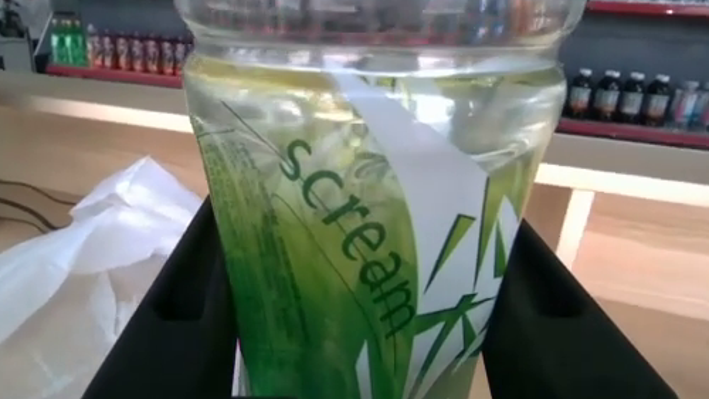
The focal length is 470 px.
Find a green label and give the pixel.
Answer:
(363, 212)

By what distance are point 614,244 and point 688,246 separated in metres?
0.06

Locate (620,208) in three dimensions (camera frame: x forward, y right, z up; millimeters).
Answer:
(461, 253, -8)

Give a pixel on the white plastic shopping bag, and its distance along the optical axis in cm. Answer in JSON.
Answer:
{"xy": [23, 310], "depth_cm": 33.5}

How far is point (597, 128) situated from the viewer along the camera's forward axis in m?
1.73

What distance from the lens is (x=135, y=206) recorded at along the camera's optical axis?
0.37 m

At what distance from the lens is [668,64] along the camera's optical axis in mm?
1796

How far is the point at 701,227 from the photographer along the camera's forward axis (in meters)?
0.45

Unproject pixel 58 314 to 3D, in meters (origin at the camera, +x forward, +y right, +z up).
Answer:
(0.368, -0.248, -0.097)

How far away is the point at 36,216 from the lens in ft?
1.86

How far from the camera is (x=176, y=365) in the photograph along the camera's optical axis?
0.07 m

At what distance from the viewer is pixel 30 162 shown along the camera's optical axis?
638 mm

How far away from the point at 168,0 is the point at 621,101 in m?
1.84

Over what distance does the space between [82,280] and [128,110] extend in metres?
0.19

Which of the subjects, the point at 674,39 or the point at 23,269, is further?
the point at 674,39

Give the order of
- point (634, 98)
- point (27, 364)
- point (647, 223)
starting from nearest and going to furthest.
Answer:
1. point (27, 364)
2. point (647, 223)
3. point (634, 98)

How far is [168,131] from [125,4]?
1.75 metres

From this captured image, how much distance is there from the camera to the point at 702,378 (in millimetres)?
408
